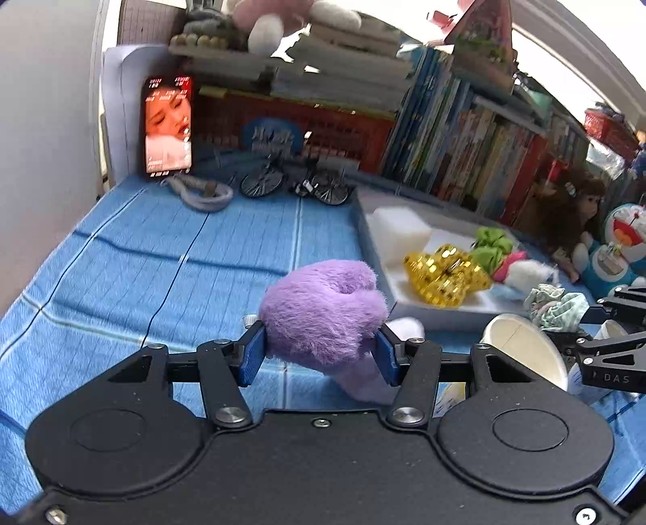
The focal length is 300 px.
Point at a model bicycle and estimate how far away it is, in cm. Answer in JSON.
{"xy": [321, 183], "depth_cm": 46.2}
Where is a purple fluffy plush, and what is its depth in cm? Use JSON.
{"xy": [321, 314], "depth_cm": 12.9}
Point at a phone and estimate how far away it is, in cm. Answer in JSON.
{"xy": [166, 117], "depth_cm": 37.3}
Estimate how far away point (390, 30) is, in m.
0.395
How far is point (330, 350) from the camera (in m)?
0.122
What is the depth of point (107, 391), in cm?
5.7
